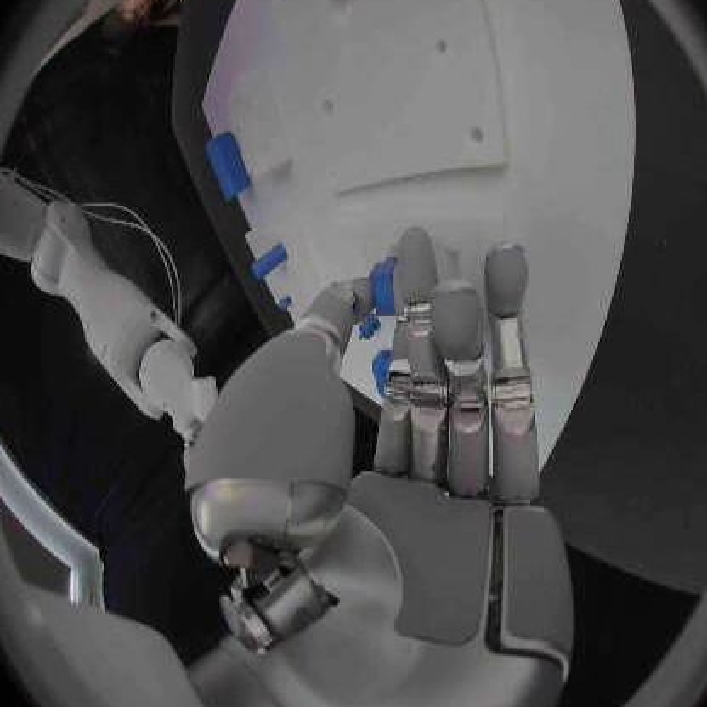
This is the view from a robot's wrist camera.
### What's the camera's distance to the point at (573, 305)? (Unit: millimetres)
71 mm

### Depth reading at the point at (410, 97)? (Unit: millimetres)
72 mm

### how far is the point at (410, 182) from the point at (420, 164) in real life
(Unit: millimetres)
13 mm

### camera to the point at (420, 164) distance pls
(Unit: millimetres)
87 mm

